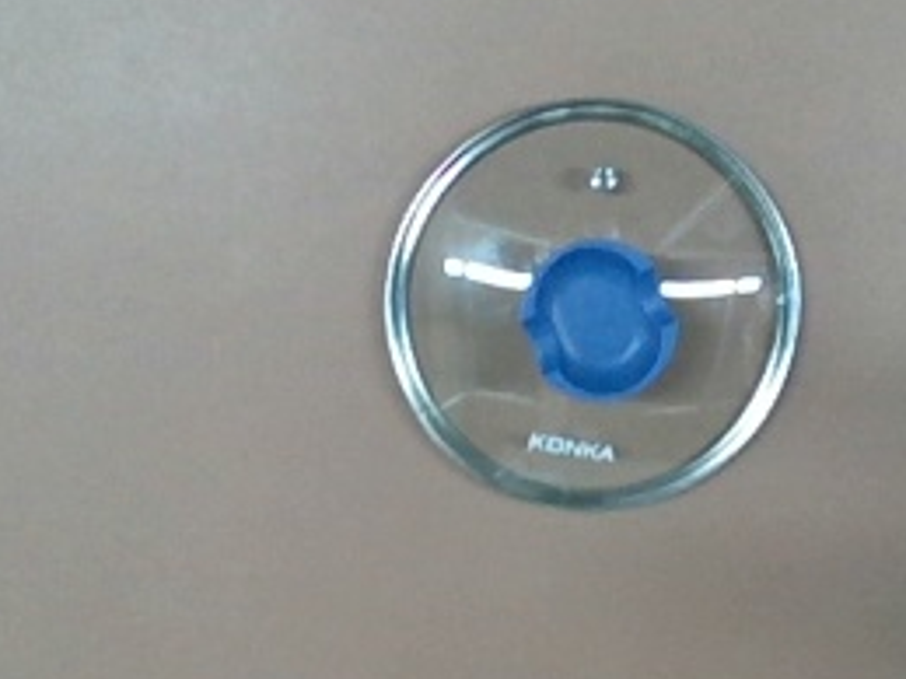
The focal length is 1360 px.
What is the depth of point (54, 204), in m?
0.57
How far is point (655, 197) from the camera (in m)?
0.57
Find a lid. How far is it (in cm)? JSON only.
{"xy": [592, 302], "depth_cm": 51.6}
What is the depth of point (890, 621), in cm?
59.8
